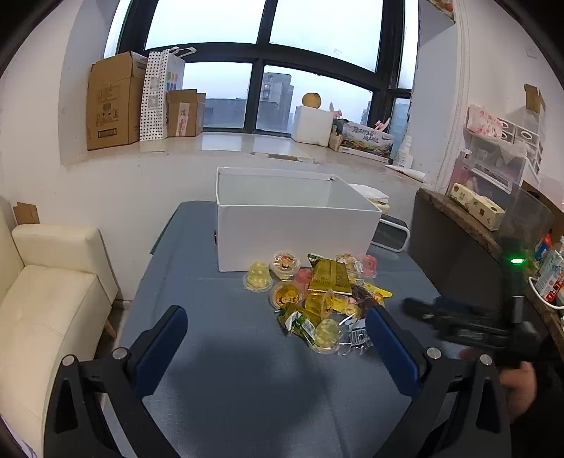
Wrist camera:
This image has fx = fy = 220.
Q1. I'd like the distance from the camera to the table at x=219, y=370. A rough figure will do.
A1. 21 centimeters

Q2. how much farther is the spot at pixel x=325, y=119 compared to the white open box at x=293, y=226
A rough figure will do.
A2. 53 centimeters

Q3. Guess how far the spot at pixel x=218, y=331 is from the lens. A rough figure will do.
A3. 25 centimeters

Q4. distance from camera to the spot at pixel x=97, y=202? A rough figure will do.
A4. 55 centimeters

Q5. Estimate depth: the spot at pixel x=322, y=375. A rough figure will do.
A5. 22 centimeters

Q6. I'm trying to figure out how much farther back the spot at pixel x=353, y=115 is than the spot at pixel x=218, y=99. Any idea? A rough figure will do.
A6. 14 centimeters

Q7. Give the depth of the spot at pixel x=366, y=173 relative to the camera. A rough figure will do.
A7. 66 centimeters

